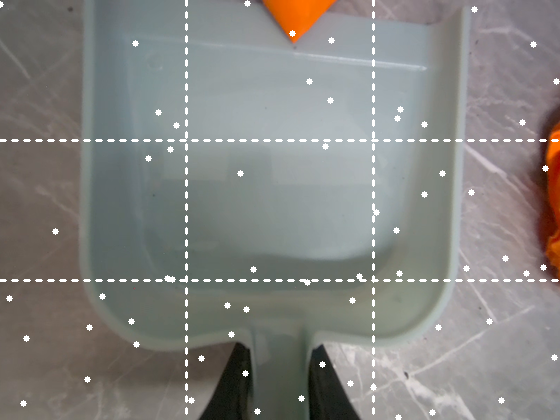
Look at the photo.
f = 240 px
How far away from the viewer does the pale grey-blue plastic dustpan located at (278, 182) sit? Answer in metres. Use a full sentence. The pale grey-blue plastic dustpan located at (278, 182) is at a depth of 0.093 m.
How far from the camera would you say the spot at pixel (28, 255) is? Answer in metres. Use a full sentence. Looking through the camera, the spot at pixel (28, 255) is about 0.089 m away.
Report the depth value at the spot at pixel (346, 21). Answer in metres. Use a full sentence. From where the picture was taken, the spot at pixel (346, 21) is about 0.088 m away.
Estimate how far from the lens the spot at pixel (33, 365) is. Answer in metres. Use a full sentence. The spot at pixel (33, 365) lies at roughly 0.094 m from the camera.
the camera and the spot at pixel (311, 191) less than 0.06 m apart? No.
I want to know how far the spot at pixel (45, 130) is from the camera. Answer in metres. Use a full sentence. The camera sees the spot at pixel (45, 130) at a depth of 0.084 m.
